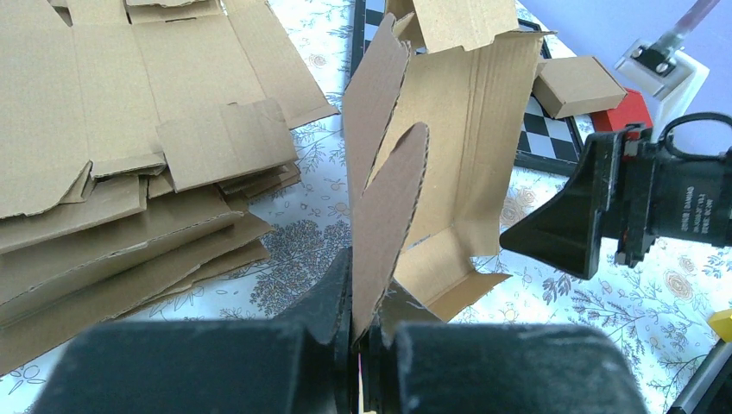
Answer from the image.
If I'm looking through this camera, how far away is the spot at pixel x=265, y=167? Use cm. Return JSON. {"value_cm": 27.0}
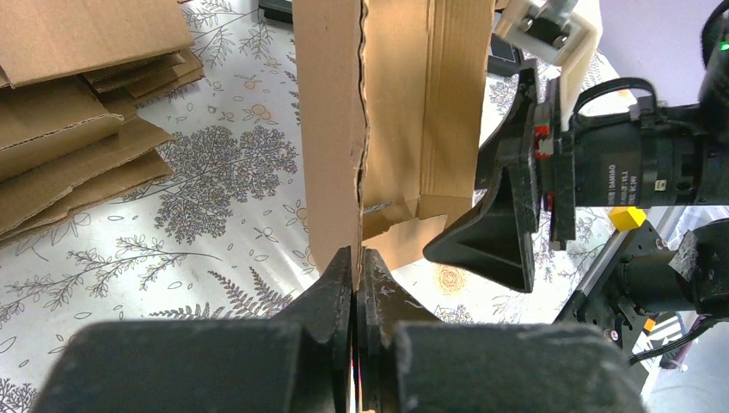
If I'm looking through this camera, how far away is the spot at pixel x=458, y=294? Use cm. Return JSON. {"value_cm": 33.5}
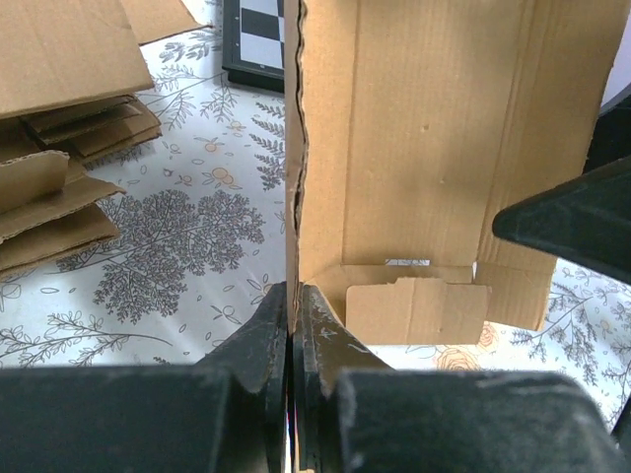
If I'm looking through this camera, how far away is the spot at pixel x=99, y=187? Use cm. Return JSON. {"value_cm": 22.0}
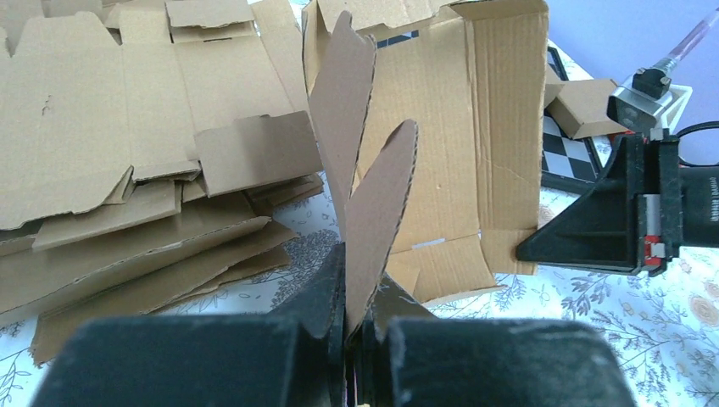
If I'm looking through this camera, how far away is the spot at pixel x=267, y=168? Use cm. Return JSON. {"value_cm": 27.2}
